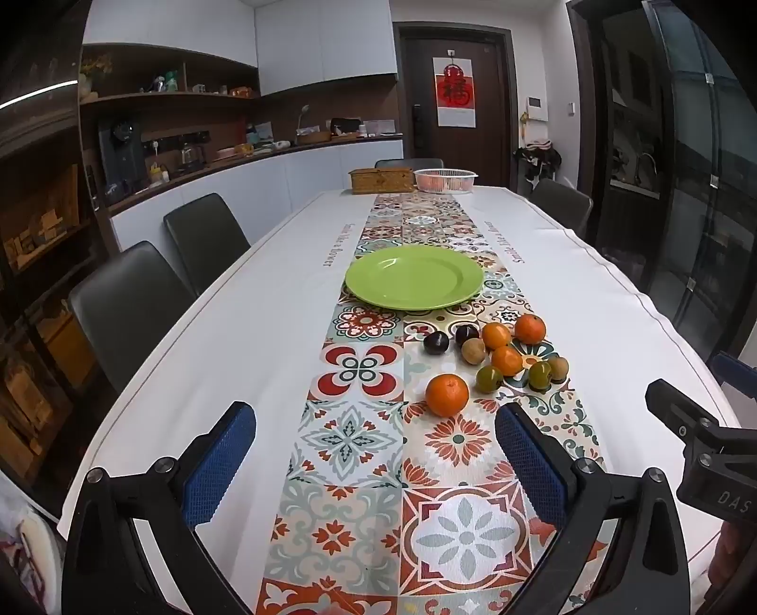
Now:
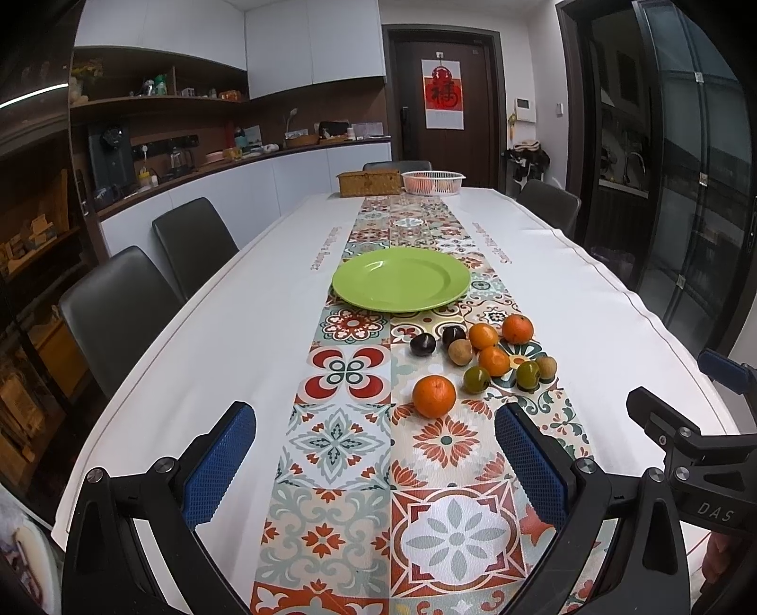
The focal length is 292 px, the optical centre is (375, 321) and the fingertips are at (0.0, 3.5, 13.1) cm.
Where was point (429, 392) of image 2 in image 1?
[442, 391]
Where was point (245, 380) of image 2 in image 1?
[254, 377]
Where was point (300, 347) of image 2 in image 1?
[312, 343]
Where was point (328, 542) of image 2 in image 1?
[338, 539]
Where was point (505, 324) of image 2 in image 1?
[517, 324]
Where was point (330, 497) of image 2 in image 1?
[341, 494]
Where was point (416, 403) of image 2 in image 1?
[428, 401]
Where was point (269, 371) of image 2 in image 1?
[281, 367]
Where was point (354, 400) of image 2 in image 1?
[366, 398]
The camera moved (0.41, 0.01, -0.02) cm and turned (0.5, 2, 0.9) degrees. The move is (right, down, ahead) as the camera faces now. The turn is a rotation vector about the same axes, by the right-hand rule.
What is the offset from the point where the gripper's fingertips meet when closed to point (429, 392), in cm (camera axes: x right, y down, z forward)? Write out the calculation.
Same point in image 1: (442, 391)
Lens distortion: small
Corrected for the turn = (442, 391) rotated by (-0.5, -2, -0.9) degrees = (433, 392)
Shift in x = 433 - 429 = 4 px, too small to triangulate
Depth ≈ 24.6 cm
Right of the camera ≈ 4.7 cm
Down from the camera ≈ 6.2 cm
From the fingertips = (right, down, depth) - fingertips = (4.7, 6.2, 24.6) - (0.0, 3.5, 13.1) = (4.7, 2.7, 11.5) cm
If I closed now, would that point be between the fingertips? no
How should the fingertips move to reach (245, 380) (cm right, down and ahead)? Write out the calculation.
Same point in image 1: (254, 377)
Lens distortion: small
Corrected for the turn = (254, 377) rotated by (-0.5, -2, -0.9) degrees = (243, 383)
Shift in y = 383 - 380 = 3 px, too small to triangulate
Depth ≈ 31.6 cm
Right of the camera ≈ -15.3 cm
Down from the camera ≈ 7.0 cm
From the fingertips = (right, down, depth) - fingertips = (-15.3, 7.0, 31.6) - (0.0, 3.5, 13.1) = (-15.3, 3.5, 18.5) cm
If I closed now, would that point be between the fingertips? no
